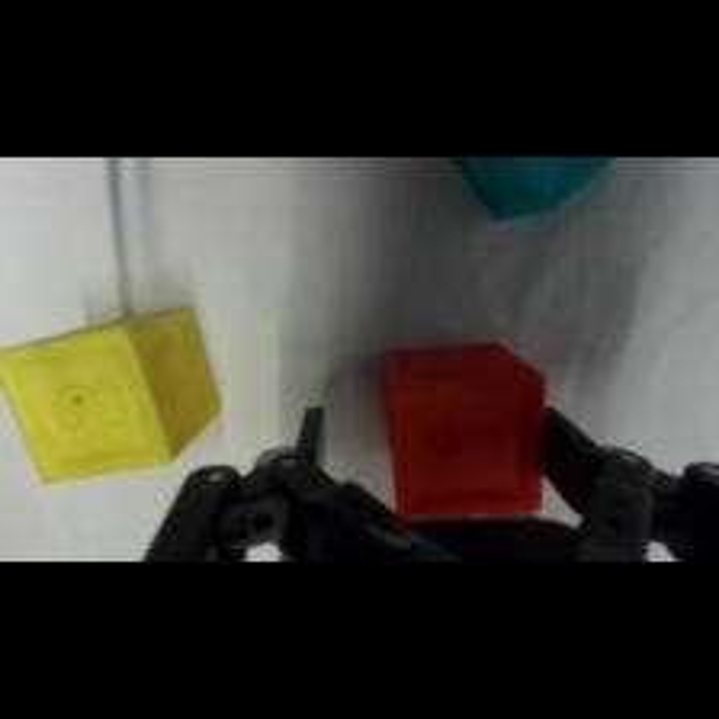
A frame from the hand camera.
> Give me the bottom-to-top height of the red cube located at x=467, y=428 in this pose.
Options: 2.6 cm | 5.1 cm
5.1 cm
